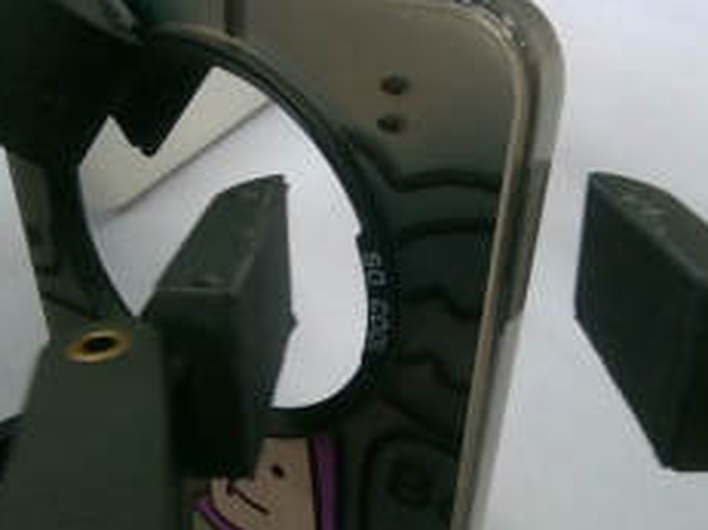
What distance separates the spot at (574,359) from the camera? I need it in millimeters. The spot at (574,359) sits about 226 millimeters away.
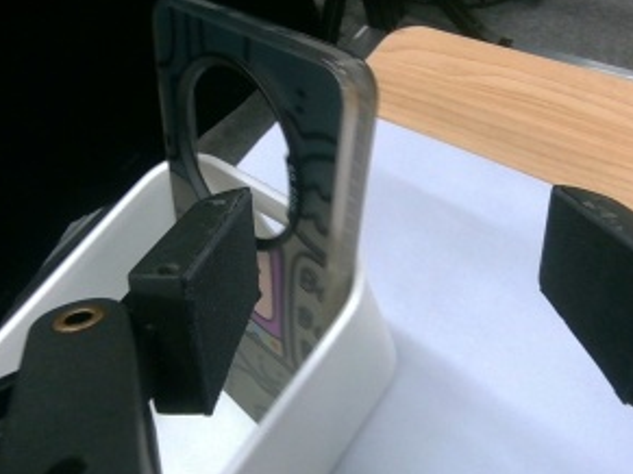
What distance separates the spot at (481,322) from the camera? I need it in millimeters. The spot at (481,322) sits about 210 millimeters away.
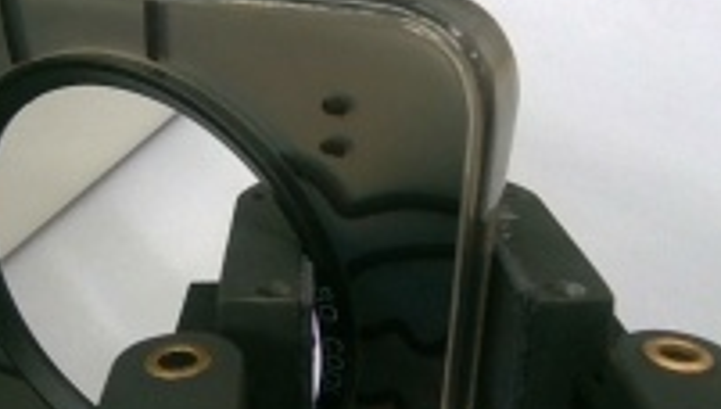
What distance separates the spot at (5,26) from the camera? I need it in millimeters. The spot at (5,26) sits about 92 millimeters away.
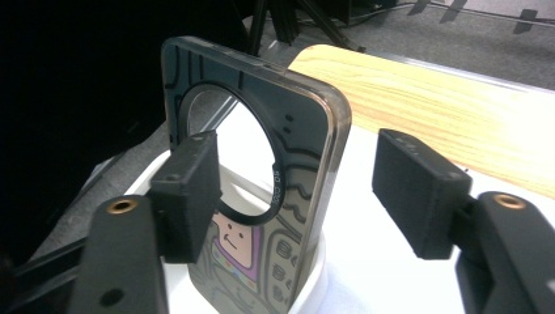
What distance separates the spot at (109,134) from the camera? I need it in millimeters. The spot at (109,134) sits about 959 millimeters away.
